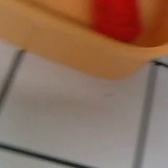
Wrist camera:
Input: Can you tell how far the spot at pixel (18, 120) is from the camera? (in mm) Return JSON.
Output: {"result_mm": 216}
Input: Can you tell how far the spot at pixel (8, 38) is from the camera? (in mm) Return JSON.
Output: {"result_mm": 221}
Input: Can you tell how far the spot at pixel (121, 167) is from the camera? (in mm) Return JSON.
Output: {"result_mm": 218}
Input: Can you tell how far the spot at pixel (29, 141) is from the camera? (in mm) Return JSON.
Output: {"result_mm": 212}
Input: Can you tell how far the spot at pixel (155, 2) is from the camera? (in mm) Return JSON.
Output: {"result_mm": 282}
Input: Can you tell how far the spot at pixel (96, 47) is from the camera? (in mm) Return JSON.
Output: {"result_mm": 182}
